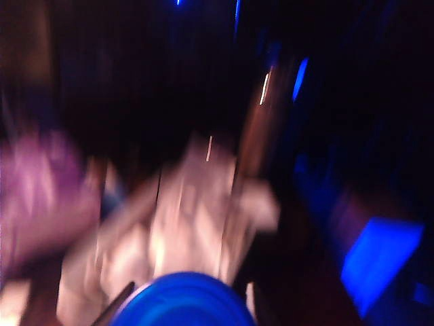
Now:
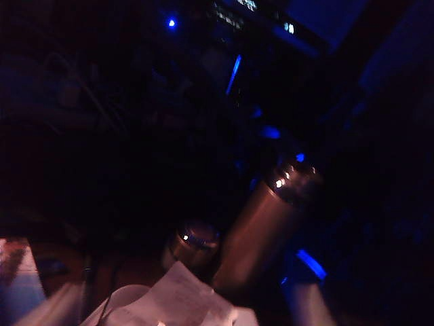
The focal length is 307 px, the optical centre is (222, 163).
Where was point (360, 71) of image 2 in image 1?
out of view
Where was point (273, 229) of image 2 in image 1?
[266, 128]
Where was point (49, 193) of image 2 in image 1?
[111, 141]
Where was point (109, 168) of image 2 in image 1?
[148, 119]
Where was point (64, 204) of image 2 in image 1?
[123, 146]
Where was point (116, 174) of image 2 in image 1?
[154, 122]
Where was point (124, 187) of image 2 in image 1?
[161, 129]
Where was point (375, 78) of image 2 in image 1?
out of view
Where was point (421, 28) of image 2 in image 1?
out of view
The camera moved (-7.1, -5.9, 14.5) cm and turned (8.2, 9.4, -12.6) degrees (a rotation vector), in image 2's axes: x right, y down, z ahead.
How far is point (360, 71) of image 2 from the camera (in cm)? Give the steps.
Same point in image 1: out of view, so can't triangulate
Depth ≈ 228.9 cm
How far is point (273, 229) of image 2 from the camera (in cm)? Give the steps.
Same point in image 1: (266, 128)
Lens distortion: small
Without the rotation = (266, 128) rotated by (-8.2, -9.4, 12.6) degrees = (217, 177)
Disparity in x = 217 - 273 = -56 px
Pixels from centre = 217 - 222 = -5 px
Depth = (focal length · move right - pixels from centre · move ahead) / disparity = (307 · (-7.1) - (-5) · 14.5) / (-56) = (-2179.7 - (-72.5)) / (-56) = -2107.2 / (-56) = 37.6 cm
